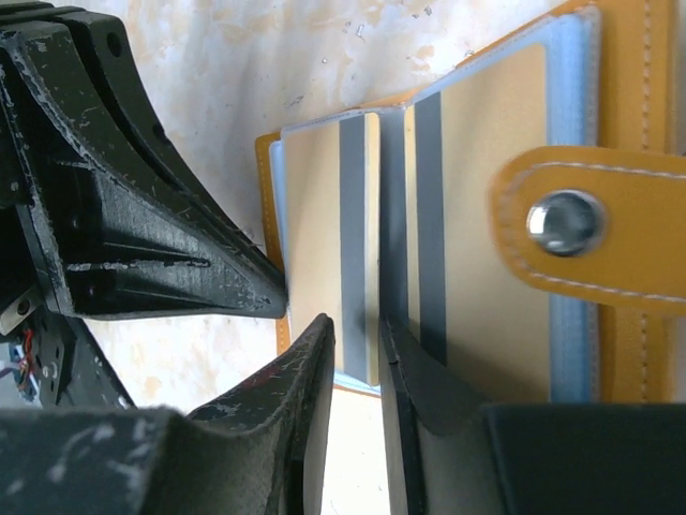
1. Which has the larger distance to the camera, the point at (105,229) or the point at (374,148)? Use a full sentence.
Checking the point at (105,229) against the point at (374,148), the farther from the camera turns out to be the point at (105,229).
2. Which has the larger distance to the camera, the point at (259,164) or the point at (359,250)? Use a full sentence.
Checking the point at (259,164) against the point at (359,250), the farther from the camera turns out to be the point at (259,164).
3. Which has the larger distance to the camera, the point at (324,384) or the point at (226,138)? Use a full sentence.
Checking the point at (324,384) against the point at (226,138), the farther from the camera turns out to be the point at (226,138).
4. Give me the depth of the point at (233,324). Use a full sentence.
The estimated depth of the point at (233,324) from the camera is 0.232 m.
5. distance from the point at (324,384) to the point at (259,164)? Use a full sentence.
The distance from the point at (324,384) to the point at (259,164) is 0.114 m.
